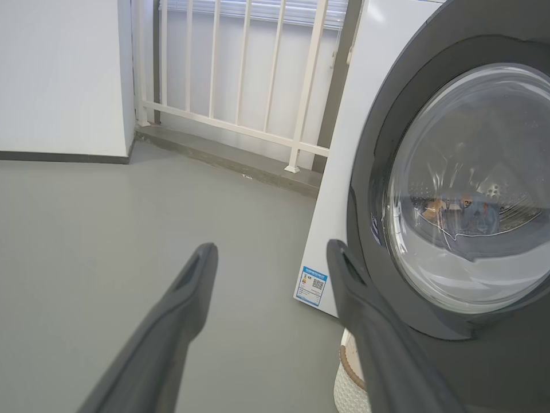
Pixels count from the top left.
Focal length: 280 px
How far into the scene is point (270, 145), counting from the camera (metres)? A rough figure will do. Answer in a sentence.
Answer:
Point (270, 145) sits about 1.5 metres away.
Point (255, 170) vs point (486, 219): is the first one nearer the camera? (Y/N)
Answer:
N
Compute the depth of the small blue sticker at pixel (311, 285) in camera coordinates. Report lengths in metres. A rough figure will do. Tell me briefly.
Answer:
Looks like 0.7 metres.
